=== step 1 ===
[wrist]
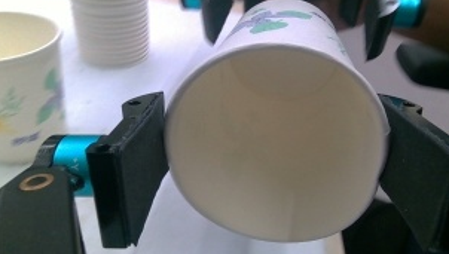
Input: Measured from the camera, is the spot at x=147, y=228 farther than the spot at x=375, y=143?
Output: yes
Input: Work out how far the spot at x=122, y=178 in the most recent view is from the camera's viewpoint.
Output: 72 millimetres.
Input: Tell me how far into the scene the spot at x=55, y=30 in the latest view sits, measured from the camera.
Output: It's roughly 205 millimetres from the lens.
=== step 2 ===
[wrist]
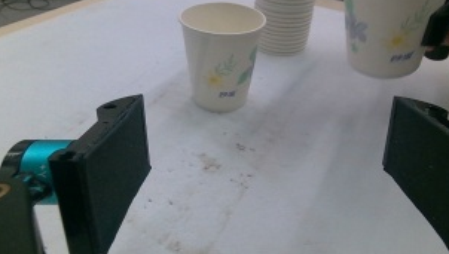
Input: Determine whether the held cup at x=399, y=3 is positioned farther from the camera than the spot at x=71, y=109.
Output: no
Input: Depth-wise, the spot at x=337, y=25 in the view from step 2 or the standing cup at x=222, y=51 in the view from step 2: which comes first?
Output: That's the standing cup at x=222, y=51 in the view from step 2.
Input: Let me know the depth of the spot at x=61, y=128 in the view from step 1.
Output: I'd estimate 231 millimetres.
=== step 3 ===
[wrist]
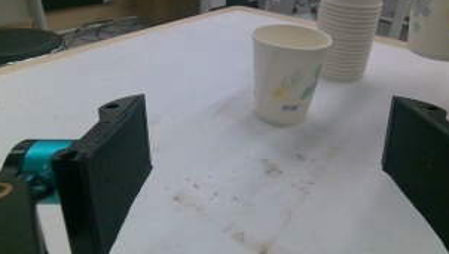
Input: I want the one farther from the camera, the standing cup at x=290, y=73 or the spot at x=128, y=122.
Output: It's the standing cup at x=290, y=73.
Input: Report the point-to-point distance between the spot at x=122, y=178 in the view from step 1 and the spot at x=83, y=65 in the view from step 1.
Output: Just about 288 millimetres.
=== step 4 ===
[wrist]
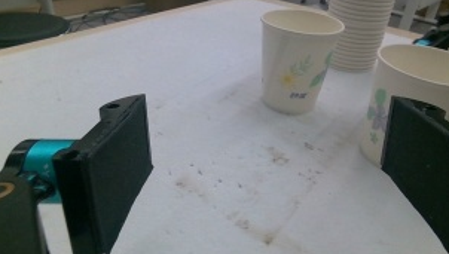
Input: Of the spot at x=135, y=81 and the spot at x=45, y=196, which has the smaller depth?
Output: The spot at x=45, y=196 is in front.
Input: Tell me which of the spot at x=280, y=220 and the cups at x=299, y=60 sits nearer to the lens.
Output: Pretty sure it's the spot at x=280, y=220.
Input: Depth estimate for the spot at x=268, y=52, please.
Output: 275 millimetres or so.
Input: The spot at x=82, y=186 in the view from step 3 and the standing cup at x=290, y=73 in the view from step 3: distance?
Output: roughly 227 millimetres
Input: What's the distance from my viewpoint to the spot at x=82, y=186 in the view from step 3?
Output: 70 millimetres.
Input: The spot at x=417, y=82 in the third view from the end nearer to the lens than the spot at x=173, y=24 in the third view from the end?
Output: yes
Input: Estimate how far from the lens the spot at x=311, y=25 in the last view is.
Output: About 301 millimetres.
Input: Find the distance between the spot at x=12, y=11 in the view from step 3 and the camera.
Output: I'd estimate 1665 millimetres.
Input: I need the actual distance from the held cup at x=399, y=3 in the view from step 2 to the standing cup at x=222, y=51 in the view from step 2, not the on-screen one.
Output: I get 125 millimetres.
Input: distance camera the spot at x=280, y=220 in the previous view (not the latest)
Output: Roughly 211 millimetres from the viewpoint.
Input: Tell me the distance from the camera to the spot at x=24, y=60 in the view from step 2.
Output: 355 millimetres or so.
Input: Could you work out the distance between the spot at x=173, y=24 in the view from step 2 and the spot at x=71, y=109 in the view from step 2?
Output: Somewhere around 215 millimetres.
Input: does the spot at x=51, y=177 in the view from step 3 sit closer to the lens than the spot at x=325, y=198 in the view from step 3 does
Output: yes
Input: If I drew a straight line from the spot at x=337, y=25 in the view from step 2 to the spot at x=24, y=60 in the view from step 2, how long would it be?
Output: ~415 millimetres
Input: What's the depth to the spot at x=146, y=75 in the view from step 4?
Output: It's 348 millimetres away.
